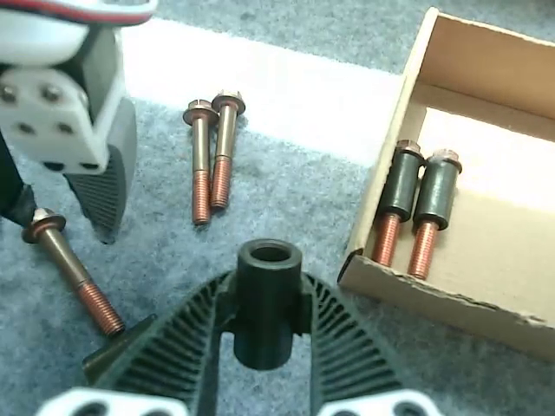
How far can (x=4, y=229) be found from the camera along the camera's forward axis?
201 mm

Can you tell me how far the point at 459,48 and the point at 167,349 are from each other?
0.23 metres

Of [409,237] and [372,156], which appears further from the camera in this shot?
[372,156]

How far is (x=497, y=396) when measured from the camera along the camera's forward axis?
6.86 inches

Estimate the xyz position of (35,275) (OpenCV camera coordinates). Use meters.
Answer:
(-0.123, 0.033, 0.192)

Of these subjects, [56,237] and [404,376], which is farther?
[56,237]

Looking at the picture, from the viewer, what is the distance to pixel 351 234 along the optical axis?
19.5 centimetres

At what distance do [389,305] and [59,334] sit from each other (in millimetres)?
155

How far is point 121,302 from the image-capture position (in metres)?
0.19

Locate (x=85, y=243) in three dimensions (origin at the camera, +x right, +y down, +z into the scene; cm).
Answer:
(-10.3, 1.8, 20.0)

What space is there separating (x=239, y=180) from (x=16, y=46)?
0.14 metres

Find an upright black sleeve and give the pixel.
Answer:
(268, 300)

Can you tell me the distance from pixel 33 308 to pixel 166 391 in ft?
0.47

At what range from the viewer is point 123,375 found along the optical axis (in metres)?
0.08

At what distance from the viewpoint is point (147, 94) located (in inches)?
9.63

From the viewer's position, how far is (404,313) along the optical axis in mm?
189

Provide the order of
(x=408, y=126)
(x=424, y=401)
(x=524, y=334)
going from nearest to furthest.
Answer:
(x=424, y=401) → (x=524, y=334) → (x=408, y=126)

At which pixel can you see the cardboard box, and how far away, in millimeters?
[451, 308], 160 millimeters

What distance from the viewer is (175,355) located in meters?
0.09
